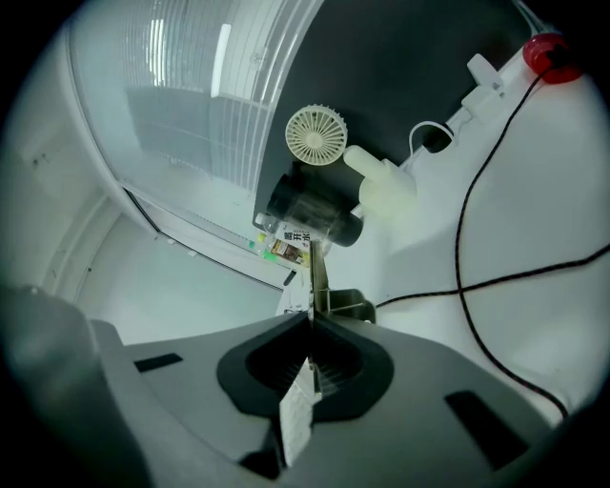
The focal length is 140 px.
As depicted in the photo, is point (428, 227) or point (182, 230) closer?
point (428, 227)

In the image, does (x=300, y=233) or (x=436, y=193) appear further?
(x=300, y=233)

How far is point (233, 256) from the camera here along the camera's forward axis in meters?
1.65

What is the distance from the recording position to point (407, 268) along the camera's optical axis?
0.15 metres

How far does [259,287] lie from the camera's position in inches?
63.48

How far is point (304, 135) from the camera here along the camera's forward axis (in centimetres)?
17.6

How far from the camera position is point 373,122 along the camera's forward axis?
6.49 inches

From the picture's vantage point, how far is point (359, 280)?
0.747 ft

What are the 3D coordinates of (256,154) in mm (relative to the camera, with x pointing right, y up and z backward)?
(-142, 247, -356)

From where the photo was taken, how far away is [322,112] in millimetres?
142

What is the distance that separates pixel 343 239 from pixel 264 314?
1536 millimetres

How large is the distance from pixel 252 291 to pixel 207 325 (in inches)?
24.19

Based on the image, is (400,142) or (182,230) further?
(182,230)

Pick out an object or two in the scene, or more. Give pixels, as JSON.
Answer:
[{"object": "plate", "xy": [316, 270]}]

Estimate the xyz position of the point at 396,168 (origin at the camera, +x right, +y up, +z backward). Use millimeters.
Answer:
(135, 114, -185)

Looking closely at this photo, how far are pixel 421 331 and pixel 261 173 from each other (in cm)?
38.3

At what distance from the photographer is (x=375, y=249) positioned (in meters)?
0.23

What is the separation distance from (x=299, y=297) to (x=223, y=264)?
1.47 m
